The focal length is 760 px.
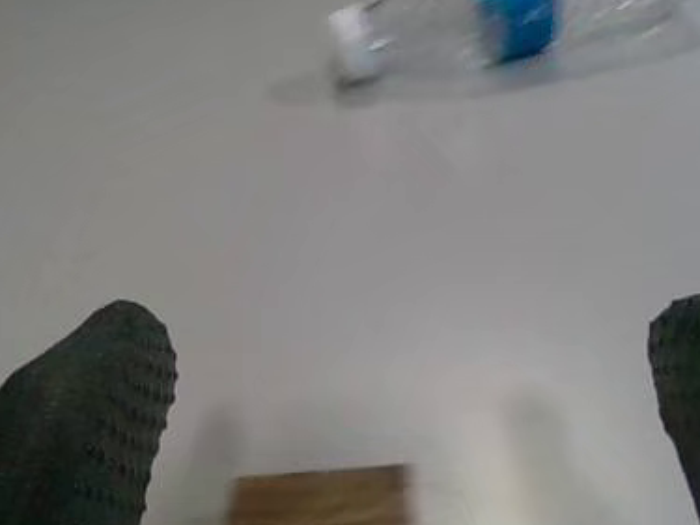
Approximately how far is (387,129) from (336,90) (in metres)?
0.042

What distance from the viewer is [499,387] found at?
19.3 centimetres

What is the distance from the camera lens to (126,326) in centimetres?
9.1

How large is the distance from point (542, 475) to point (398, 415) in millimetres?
38

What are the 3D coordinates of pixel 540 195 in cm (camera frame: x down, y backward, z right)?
(-2.2, -25.0, 6.2)

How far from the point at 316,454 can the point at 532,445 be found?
0.052 metres

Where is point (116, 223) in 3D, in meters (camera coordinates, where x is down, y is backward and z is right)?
(-0.014, -0.282, -0.086)

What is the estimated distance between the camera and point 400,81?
1.054 ft

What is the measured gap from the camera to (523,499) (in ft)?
0.551

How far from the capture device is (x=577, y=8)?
31.2cm

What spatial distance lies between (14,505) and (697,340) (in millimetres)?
74

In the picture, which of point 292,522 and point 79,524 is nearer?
point 79,524

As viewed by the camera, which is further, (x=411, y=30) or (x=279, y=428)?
(x=411, y=30)

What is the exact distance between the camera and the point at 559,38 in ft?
1.027

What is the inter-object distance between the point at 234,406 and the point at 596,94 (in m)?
0.180

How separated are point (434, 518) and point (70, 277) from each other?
0.156 meters

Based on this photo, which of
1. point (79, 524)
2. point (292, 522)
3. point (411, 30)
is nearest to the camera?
point (79, 524)

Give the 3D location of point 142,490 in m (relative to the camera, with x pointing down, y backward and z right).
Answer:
(0.025, -0.084, -0.023)

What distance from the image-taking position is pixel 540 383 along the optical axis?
0.191 m

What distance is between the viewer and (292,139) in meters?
0.303

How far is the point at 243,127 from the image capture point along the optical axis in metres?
0.318

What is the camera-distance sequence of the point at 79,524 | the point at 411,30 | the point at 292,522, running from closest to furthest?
the point at 79,524 → the point at 292,522 → the point at 411,30
